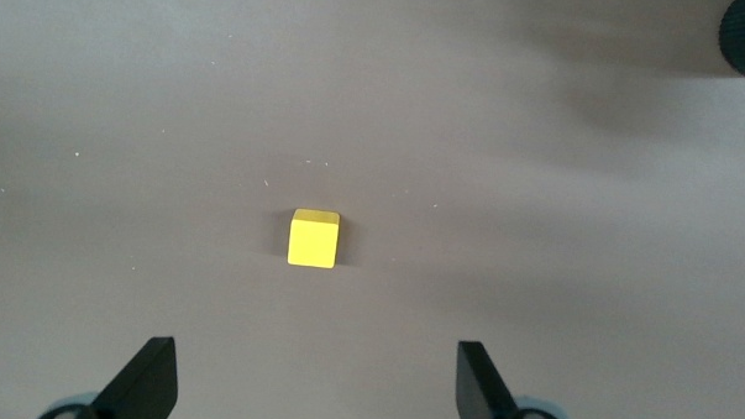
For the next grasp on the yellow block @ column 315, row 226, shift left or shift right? The answer is left.
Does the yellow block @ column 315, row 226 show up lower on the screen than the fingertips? No.
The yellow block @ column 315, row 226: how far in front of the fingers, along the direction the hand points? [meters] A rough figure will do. 0.33 meters in the pointing direction.
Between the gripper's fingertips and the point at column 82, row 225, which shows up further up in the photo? In the photo, the point at column 82, row 225 appears further up.
